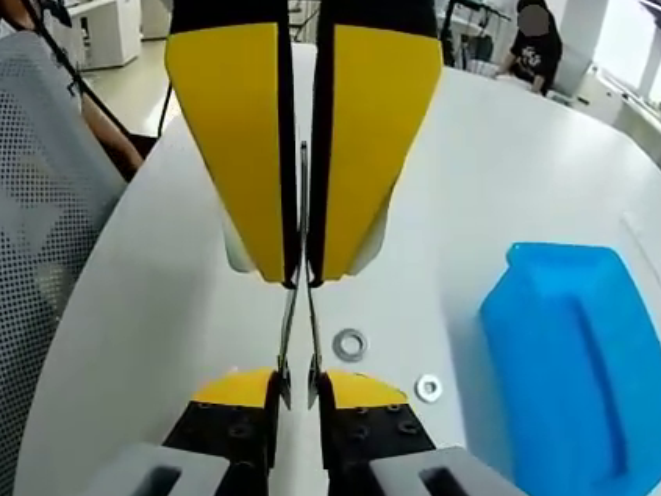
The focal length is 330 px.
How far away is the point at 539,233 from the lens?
0.861 ft

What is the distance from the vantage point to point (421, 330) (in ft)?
0.602

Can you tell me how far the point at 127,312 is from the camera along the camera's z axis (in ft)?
0.521

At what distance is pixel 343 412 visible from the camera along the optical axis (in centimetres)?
8.3

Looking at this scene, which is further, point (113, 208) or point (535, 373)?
point (113, 208)

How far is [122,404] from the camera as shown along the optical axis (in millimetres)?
125

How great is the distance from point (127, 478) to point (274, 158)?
6.6cm

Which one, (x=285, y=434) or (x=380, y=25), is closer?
(x=380, y=25)

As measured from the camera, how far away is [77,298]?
15.5 centimetres

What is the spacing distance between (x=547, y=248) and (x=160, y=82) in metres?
2.732

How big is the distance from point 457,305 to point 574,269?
94 mm

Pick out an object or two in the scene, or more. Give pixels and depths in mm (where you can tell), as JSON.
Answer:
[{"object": "container", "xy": [574, 374]}, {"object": "desk", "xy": [161, 312], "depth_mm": 164}, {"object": "tweezers", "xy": [286, 332]}]

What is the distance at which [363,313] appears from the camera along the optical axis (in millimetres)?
187

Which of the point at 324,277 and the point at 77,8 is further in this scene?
the point at 77,8

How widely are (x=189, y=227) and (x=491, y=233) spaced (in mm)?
232

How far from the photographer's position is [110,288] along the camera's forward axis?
166 mm

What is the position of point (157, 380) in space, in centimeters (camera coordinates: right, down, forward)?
(-8.4, 6.8, 13.9)

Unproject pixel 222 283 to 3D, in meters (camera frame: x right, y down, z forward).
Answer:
(-0.062, 0.022, 0.185)
